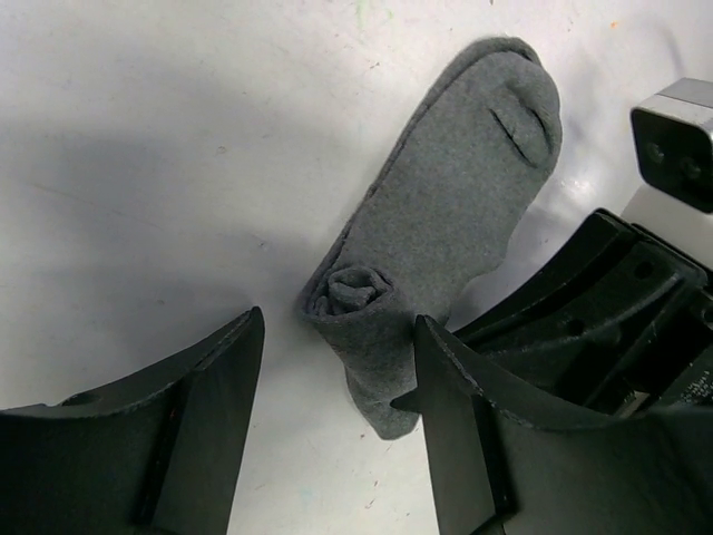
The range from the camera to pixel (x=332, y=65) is 0.138 meters.
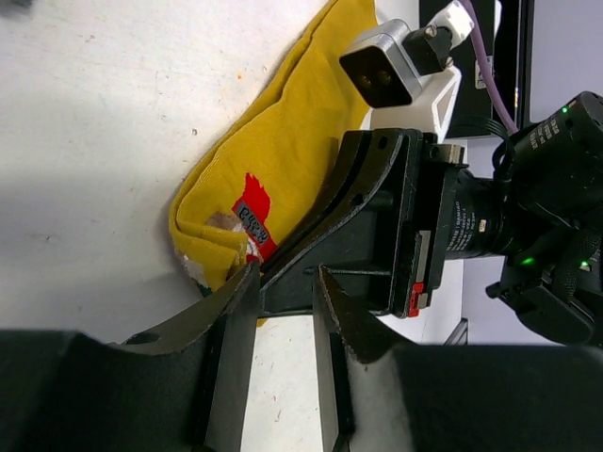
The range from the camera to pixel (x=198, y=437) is 0.072 meters.
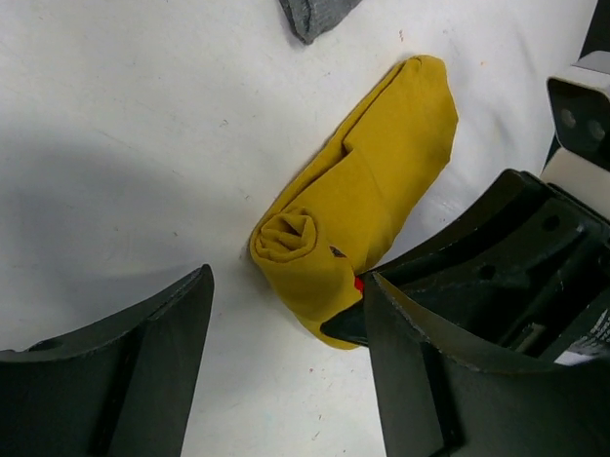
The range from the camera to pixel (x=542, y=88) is 0.382 meters.
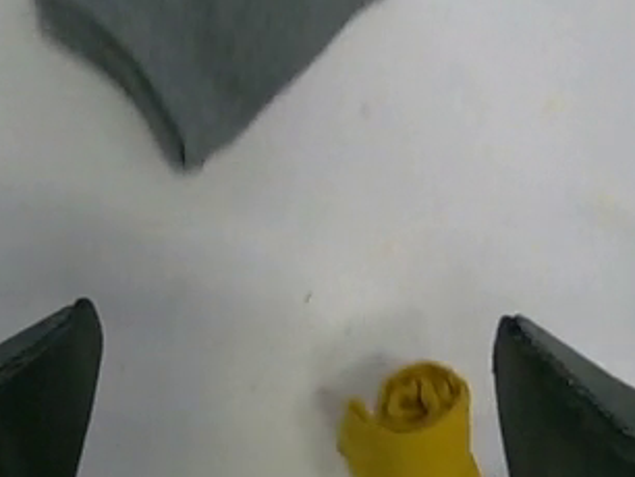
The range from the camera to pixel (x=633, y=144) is 0.425 meters.
